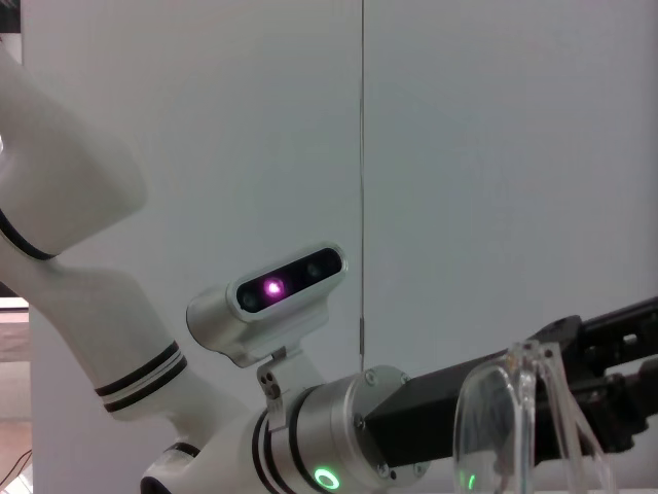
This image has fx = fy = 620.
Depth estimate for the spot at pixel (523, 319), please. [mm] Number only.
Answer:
699
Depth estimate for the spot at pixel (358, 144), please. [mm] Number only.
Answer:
674
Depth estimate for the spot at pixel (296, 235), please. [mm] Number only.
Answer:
675
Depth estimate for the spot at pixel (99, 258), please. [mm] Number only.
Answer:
666
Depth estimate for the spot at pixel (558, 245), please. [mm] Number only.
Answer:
698
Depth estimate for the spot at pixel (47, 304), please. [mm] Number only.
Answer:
384
